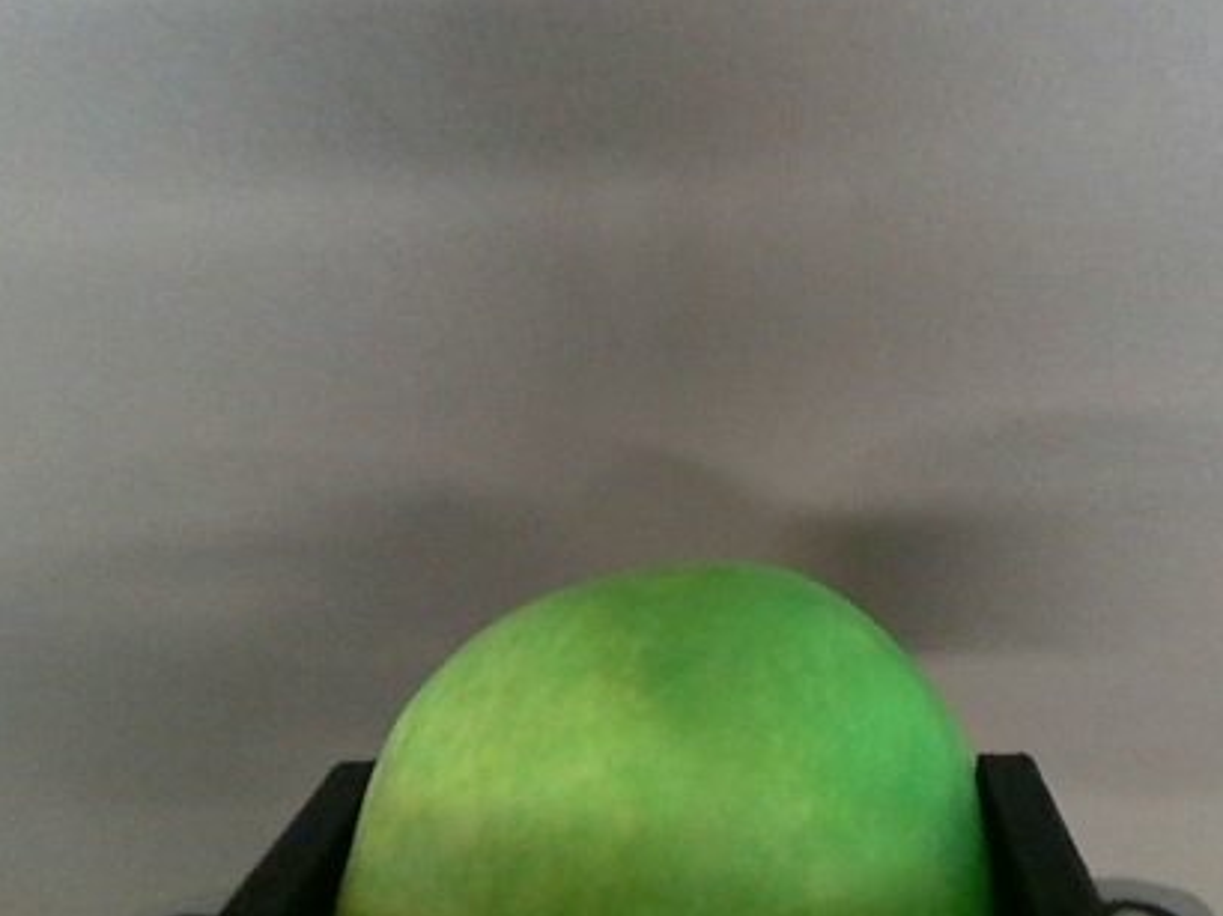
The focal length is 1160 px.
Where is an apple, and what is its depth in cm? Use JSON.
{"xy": [672, 842], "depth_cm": 11.3}
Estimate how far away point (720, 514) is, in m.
0.21
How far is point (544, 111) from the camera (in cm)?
18.0
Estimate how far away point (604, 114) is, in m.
0.18
